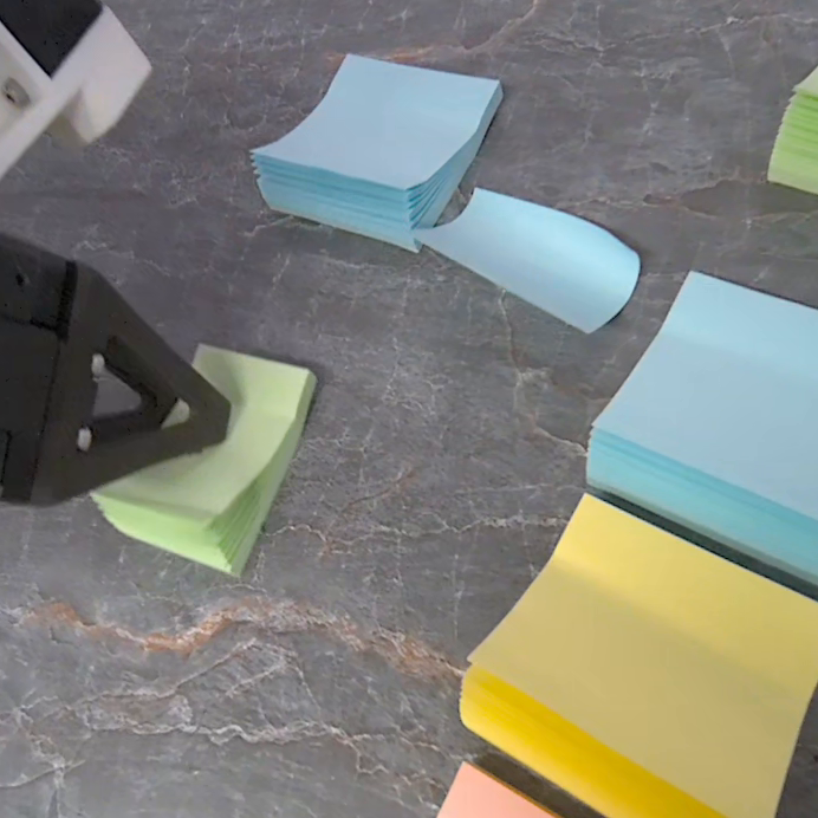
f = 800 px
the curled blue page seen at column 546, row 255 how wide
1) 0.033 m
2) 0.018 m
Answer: 1
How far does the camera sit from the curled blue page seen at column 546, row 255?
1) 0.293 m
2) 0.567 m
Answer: 1
